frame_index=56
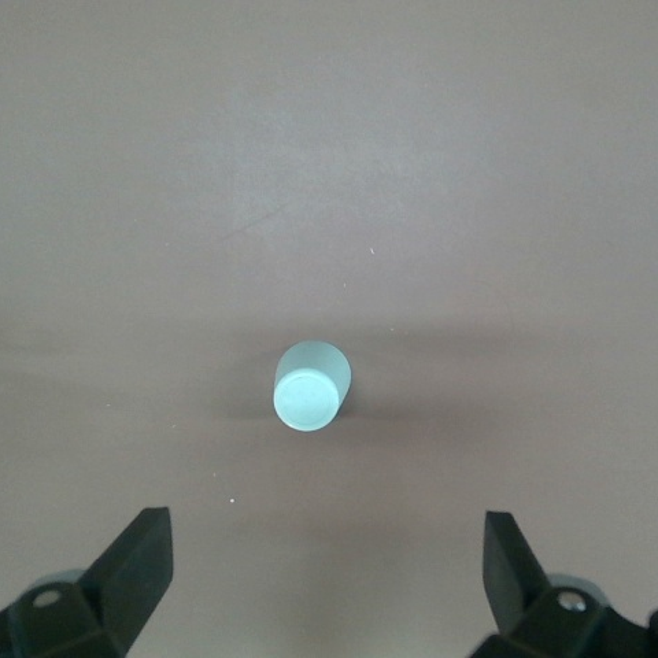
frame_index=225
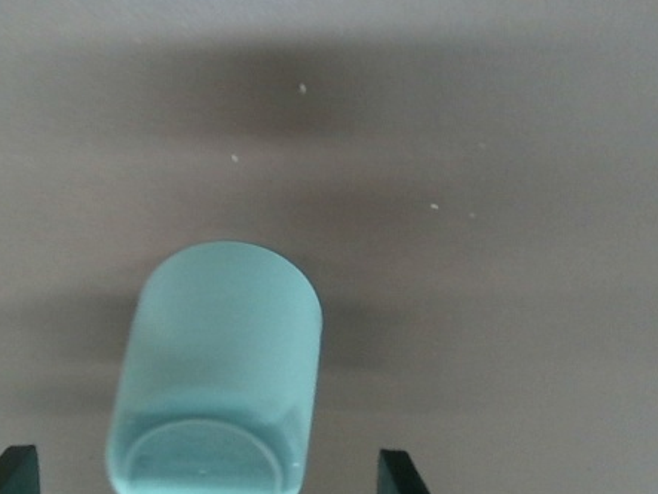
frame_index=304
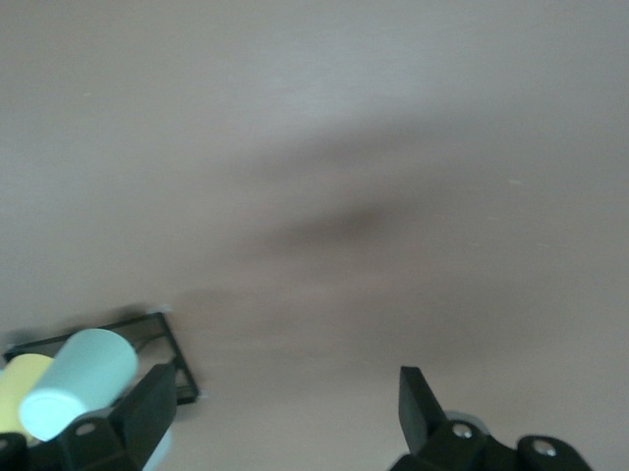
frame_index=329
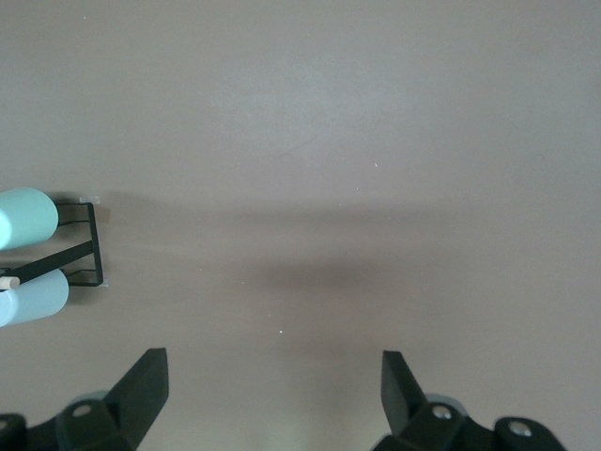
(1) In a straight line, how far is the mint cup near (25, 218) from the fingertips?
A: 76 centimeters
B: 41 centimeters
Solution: B
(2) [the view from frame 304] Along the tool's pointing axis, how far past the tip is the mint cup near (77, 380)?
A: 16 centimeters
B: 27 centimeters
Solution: A
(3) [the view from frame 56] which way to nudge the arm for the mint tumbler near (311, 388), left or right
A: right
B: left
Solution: B
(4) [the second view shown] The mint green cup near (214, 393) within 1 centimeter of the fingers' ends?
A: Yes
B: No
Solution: B
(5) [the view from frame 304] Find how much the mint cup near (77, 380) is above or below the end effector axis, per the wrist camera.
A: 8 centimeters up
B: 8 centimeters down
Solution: B
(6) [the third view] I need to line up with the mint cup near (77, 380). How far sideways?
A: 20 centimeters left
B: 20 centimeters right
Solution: A
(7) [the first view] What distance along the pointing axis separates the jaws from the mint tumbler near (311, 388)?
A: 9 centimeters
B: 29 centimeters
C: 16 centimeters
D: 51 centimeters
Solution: B
